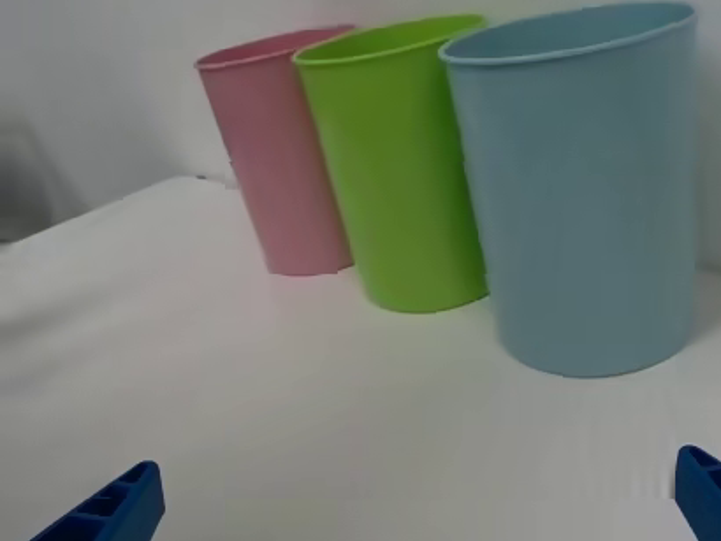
Query: Tell me the width of the light blue bin in the real world. Measure in inches. Reply in plain English.
Result: Around 5.5 in across.
Query: Give the true size of the light blue bin along its longest axis. Measure in inches. Reply in plain English.
Result: Roughly 10.5 in.
